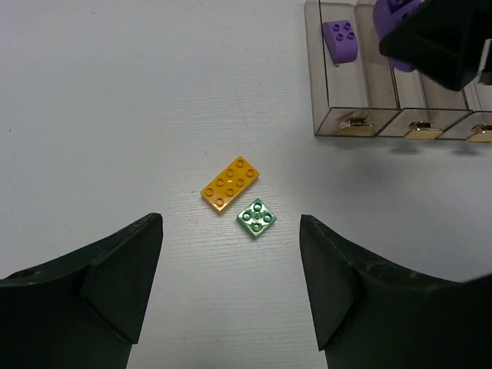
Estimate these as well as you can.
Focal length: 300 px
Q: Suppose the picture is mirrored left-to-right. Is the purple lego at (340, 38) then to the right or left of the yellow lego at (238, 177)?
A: left
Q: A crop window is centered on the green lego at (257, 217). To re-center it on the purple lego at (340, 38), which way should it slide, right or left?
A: right
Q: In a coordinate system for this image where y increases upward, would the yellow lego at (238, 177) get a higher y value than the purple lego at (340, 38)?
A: no
